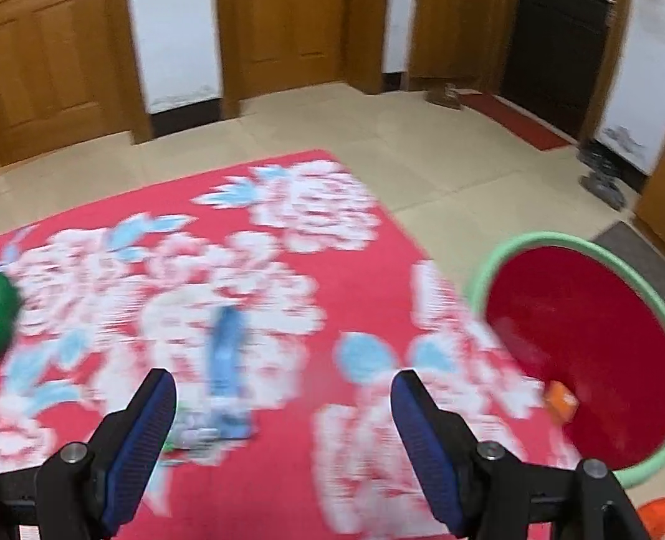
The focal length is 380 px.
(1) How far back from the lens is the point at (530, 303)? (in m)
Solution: Around 0.384 meters
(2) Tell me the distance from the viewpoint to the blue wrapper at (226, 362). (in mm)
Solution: Around 210 millimeters
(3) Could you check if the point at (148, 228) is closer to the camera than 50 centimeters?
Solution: Yes
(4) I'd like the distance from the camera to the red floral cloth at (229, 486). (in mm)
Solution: Around 162 millimeters
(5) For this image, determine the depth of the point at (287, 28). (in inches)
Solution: Around 70.8 inches
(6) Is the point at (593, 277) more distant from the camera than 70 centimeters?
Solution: No
